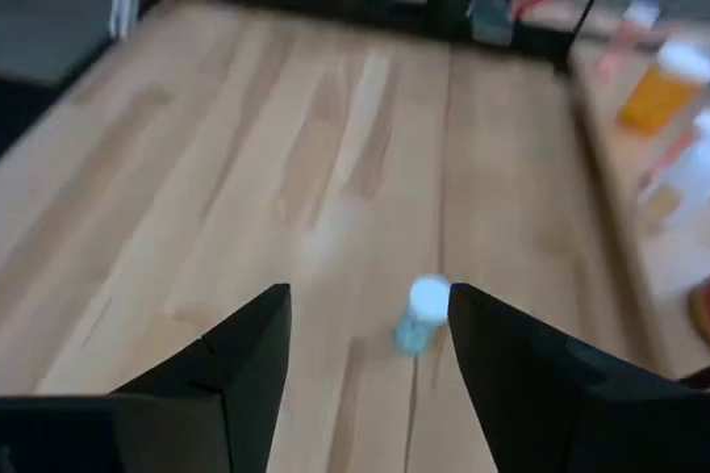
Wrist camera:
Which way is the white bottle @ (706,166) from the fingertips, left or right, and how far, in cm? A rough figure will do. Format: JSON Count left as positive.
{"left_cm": -23}
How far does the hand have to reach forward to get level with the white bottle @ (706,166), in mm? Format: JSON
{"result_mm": 181}
